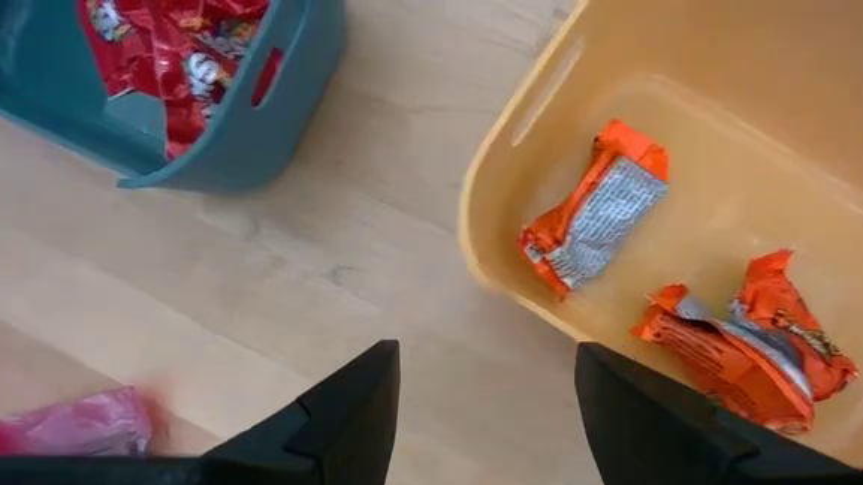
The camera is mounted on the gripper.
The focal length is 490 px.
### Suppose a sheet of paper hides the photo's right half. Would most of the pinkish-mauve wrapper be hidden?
no

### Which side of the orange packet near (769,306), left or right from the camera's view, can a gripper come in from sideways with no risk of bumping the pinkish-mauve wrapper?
right

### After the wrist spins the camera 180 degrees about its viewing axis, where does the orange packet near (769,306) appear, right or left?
left

